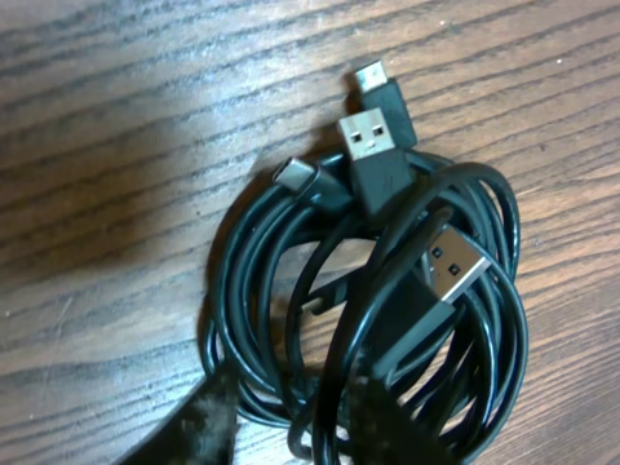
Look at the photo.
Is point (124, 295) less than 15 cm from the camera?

Yes.

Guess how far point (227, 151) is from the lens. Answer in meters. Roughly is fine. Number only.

0.12

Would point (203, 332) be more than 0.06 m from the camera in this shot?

Yes.

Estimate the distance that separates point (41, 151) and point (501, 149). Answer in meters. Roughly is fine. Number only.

0.15

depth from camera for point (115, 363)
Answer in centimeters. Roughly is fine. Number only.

12

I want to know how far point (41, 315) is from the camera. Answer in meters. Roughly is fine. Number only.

0.11

